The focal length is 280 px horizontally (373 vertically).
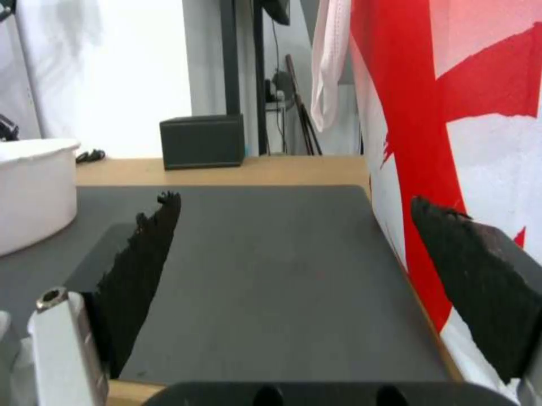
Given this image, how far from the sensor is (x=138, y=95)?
2.788ft

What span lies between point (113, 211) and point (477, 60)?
0.535 meters

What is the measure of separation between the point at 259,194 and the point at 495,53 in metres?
0.437

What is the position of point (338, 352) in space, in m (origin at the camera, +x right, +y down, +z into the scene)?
(0.053, 0.091, 0.222)

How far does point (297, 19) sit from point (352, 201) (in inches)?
106.91

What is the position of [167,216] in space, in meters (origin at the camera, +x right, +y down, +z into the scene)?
(-0.046, 0.005, 0.119)

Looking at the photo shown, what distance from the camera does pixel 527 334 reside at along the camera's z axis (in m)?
0.072

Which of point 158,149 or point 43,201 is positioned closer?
point 43,201

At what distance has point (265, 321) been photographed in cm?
25.8

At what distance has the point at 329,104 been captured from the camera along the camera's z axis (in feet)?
0.786

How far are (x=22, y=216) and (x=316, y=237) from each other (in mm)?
391

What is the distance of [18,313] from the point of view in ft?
0.904

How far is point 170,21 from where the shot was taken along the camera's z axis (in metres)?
0.788

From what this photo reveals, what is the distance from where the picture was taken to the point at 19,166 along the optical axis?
13.47 inches

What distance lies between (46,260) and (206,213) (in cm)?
22.2

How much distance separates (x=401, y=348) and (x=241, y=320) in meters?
0.139

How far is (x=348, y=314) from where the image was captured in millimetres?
257

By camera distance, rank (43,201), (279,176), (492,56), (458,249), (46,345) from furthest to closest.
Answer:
(279,176) > (43,201) > (492,56) > (458,249) > (46,345)

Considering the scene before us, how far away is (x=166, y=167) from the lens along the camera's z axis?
719mm

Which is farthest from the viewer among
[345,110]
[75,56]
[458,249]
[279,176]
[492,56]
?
[345,110]

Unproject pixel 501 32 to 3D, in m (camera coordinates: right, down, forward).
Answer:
(0.107, -0.060, 0.130)

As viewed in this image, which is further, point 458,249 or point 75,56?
point 75,56

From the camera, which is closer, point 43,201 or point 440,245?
point 440,245
